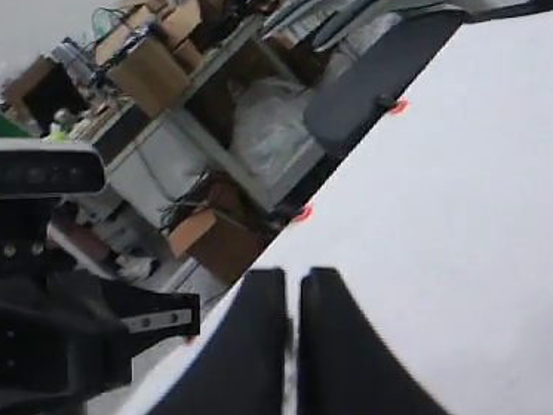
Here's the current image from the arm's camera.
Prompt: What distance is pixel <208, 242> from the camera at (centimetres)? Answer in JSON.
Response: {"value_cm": 202.5}

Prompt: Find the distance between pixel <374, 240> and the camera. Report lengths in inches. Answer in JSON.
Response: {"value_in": 23.5}

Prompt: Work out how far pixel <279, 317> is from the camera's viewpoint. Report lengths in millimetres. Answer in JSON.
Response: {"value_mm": 101}

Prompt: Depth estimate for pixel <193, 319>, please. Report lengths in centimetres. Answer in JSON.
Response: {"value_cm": 27.2}

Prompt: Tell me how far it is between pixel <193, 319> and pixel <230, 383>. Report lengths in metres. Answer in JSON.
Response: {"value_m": 0.192}

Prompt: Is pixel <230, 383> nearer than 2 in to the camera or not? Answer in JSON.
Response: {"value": false}

